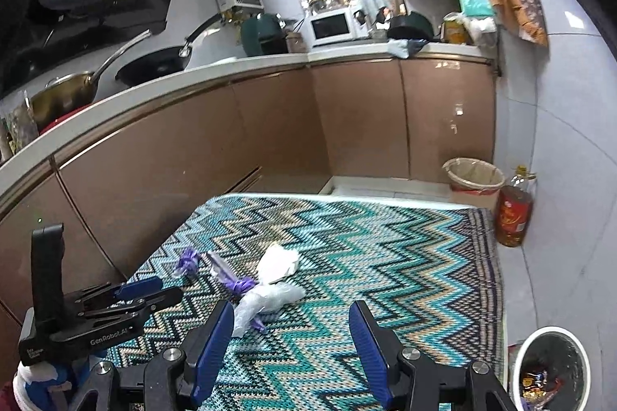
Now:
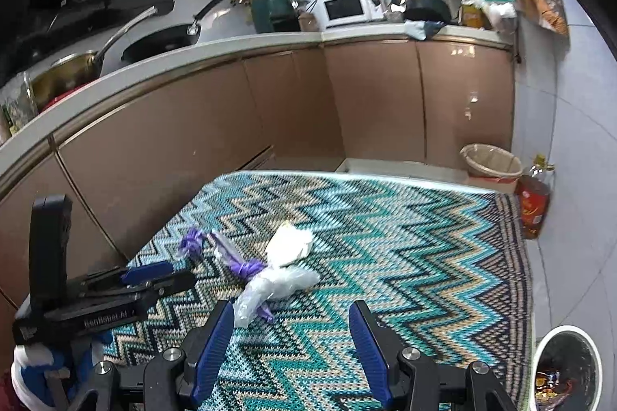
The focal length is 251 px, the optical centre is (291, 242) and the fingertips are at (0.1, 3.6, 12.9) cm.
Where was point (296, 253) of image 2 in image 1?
[284, 271]
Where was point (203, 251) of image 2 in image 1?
[198, 270]
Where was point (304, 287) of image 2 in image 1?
[292, 301]
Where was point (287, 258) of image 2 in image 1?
[276, 276]
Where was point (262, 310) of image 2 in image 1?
[255, 321]
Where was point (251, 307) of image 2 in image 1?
[245, 318]
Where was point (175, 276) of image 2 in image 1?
[167, 291]
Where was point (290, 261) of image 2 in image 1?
[279, 278]
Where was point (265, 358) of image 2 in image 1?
[258, 364]
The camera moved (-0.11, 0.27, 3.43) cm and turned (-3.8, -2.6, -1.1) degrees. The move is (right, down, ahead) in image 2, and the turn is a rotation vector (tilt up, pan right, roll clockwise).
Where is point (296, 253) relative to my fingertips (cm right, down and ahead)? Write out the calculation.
Match in image 1: (284, 271)
Lens distortion: small
With the camera's turn undone = (284, 271) rotated by (3.8, 2.6, 1.1) degrees = (295, 254)
Disparity in x = 295 - 296 = -1 px, too small to triangulate
Depth by eye ≈ 29.7 cm
Right of the camera = (x - centre x) * depth / focal length = (296 - 291) * 29.7 / 251 = 0.6 cm
Down from the camera = (y - centre y) * depth / focal length = (253 - 242) * 29.7 / 251 = 1.3 cm
Offset = (right, down, depth) - fingertips = (0.6, 1.3, 29.7) - (0.1, 3.6, 12.9) = (0.5, -2.3, 16.8) cm
Between the fingers? no
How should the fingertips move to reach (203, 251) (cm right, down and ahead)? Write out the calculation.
Match in image 1: (198, 270)
Lens distortion: small
With the camera's turn undone = (198, 270) rotated by (3.8, 2.6, 1.1) degrees = (211, 251)
Disparity in x = 211 - 203 = 8 px, too small to triangulate
Depth by eye ≈ 36.1 cm
Right of the camera ≈ -13.4 cm
Down from the camera ≈ 1.3 cm
Offset = (right, down, depth) - fingertips = (-13.4, 1.3, 36.1) - (0.1, 3.6, 12.9) = (-13.5, -2.3, 23.2) cm
Between the fingers? no
